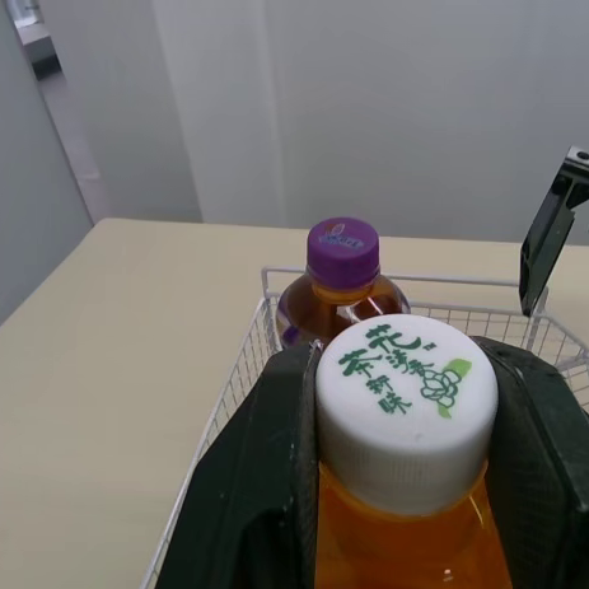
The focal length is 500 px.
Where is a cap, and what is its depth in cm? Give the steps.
Location: (405, 384)
Edges: (406, 314), (406, 514)
Size in pixels = 514 - 314 = 200 px
True size ≈ 3.5 cm
Distance = focal length * true size / size in pixels = 500 * 3.5 / 200 = 8.8 cm
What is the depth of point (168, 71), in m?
0.76
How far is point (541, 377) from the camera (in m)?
0.08
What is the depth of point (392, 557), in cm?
9.4
